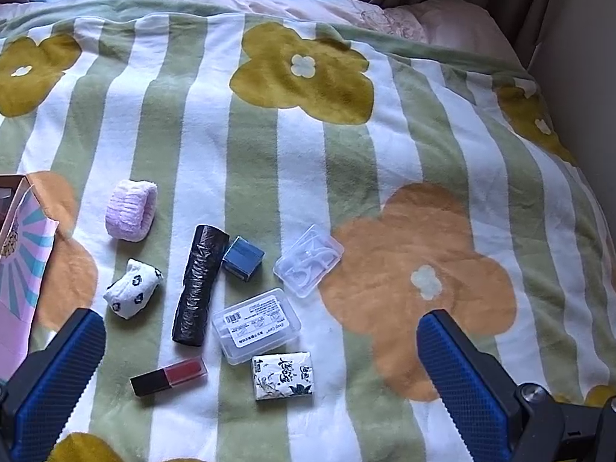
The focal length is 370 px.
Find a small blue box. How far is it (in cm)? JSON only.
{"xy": [242, 257], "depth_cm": 42.9}
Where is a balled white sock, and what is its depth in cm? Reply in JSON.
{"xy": [132, 286], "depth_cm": 39.0}
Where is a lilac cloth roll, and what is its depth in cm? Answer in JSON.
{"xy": [132, 212], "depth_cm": 44.1}
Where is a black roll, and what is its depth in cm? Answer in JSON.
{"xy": [200, 283], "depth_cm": 41.8}
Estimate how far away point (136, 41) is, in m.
0.66
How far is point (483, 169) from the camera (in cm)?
46.6
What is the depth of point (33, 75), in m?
0.59
